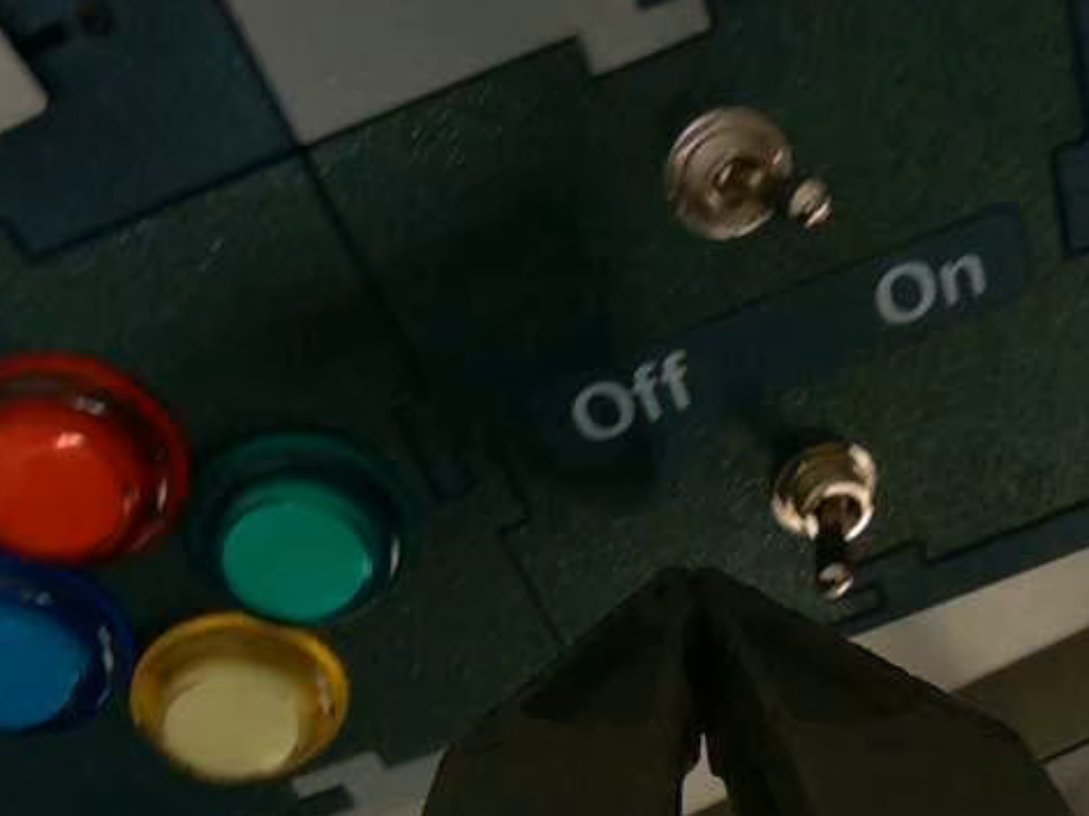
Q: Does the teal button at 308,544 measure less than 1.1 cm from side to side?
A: Nope
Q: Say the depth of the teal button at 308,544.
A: 14.3 cm
